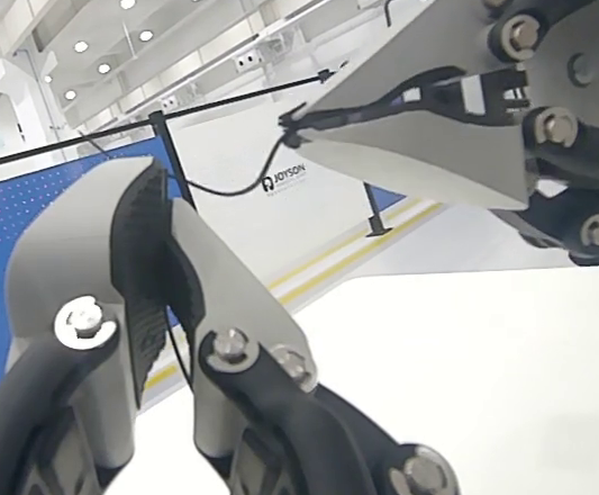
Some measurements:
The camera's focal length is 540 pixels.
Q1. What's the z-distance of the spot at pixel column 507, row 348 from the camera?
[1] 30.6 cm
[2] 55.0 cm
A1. [2] 55.0 cm

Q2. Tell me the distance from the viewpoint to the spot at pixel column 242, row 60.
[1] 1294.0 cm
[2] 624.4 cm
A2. [2] 624.4 cm

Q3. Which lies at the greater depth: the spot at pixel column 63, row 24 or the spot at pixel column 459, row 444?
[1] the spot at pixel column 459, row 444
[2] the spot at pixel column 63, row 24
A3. [2] the spot at pixel column 63, row 24

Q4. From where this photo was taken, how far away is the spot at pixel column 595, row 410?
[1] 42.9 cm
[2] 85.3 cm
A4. [1] 42.9 cm

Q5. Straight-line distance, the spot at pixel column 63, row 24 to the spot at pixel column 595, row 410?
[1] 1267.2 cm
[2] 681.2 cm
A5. [2] 681.2 cm

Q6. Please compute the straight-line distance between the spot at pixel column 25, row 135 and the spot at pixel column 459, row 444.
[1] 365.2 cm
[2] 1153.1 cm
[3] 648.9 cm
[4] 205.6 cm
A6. [3] 648.9 cm

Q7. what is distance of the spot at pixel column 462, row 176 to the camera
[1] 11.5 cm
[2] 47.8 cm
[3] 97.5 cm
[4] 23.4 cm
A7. [1] 11.5 cm

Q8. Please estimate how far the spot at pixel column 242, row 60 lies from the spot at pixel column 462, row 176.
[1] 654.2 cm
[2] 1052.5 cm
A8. [1] 654.2 cm

